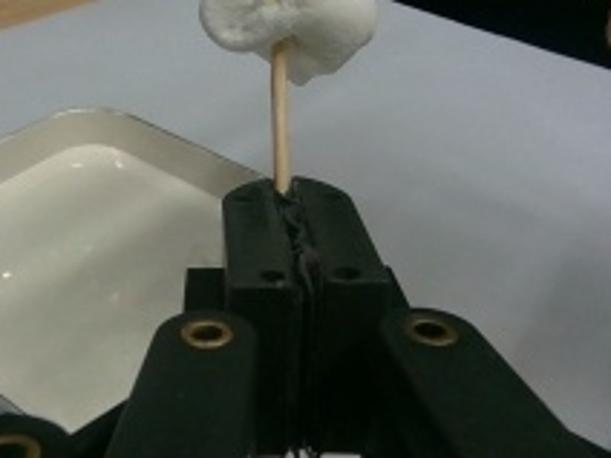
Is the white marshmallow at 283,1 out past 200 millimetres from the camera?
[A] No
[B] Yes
A
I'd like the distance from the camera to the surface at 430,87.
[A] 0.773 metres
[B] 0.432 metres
B
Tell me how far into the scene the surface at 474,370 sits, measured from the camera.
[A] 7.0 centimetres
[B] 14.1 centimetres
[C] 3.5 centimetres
A
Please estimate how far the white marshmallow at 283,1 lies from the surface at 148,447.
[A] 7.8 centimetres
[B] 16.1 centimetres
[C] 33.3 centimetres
A
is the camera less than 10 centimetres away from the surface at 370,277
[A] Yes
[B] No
A
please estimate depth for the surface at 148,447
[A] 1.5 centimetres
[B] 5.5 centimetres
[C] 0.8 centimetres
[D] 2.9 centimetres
B
